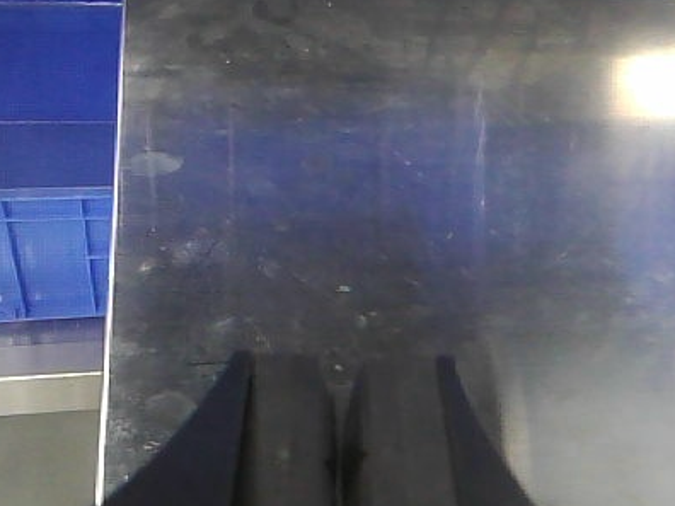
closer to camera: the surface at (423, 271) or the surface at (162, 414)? The surface at (162, 414) is the nearer one.
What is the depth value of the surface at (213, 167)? The depth is 385 mm.
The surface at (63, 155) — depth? I'd say 993 mm.
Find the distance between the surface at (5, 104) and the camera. Looks like 1024 mm.
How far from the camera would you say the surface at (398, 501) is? 88 mm or so.
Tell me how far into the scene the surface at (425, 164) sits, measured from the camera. Somewhere near 402 mm.
